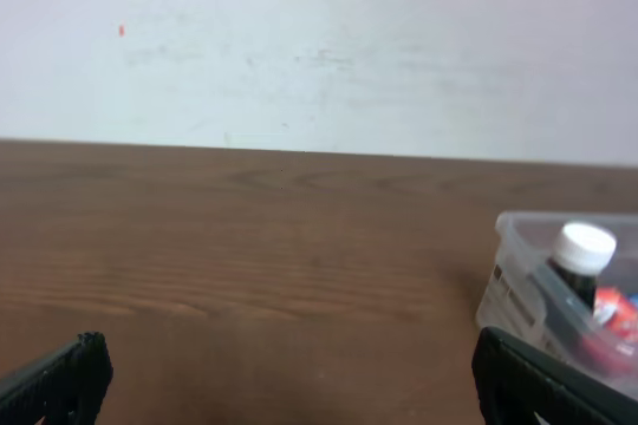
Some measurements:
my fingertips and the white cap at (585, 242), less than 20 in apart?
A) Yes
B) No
A)
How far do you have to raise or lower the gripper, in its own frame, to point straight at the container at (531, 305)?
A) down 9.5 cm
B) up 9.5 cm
A)
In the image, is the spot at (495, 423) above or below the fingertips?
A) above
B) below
B)
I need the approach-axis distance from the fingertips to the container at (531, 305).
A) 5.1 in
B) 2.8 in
A)
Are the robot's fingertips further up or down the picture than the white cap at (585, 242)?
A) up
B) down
B)
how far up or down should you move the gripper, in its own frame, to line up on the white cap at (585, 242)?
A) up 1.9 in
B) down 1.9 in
B)
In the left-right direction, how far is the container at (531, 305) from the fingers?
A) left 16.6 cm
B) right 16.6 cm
B)
